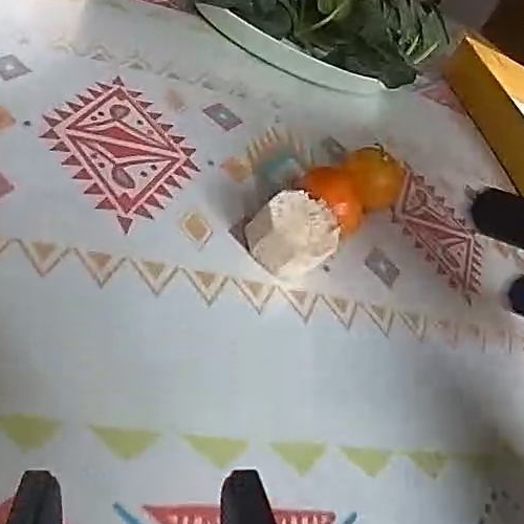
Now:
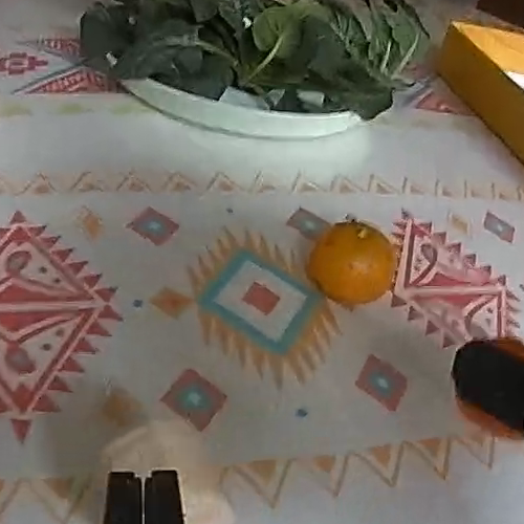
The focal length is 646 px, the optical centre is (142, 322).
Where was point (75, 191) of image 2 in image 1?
[162, 75]
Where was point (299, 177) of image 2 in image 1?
[329, 116]
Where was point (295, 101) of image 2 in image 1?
[339, 57]
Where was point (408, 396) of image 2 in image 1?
[399, 281]
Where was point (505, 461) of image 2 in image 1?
[465, 347]
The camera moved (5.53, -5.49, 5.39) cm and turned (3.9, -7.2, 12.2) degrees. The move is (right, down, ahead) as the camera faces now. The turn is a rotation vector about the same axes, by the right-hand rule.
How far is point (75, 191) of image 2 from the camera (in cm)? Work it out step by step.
In image 1: (162, 75)
Lens distortion: too large to triangulate
Depth ~ 27.7 cm
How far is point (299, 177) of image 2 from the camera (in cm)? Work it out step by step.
In image 1: (329, 116)
Lens distortion: too large to triangulate
Depth ~ 30.0 cm
